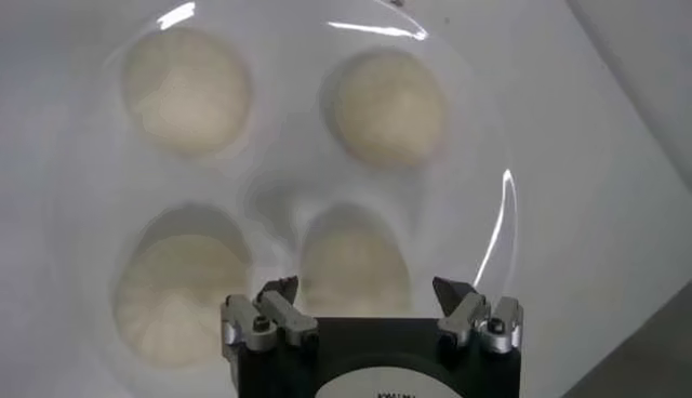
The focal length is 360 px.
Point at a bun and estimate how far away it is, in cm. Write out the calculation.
Position in the image: (351, 265)
Edge pixels: (302, 272), (407, 272)
Apparent size = 407 − 302 = 105 px
True size ≈ 7.9 cm
Distance from the camera = focal length × true size / apparent size = 360 × 7.9 / 105 = 27.1 cm
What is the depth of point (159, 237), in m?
0.24
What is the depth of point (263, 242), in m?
0.26
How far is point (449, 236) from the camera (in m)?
0.28
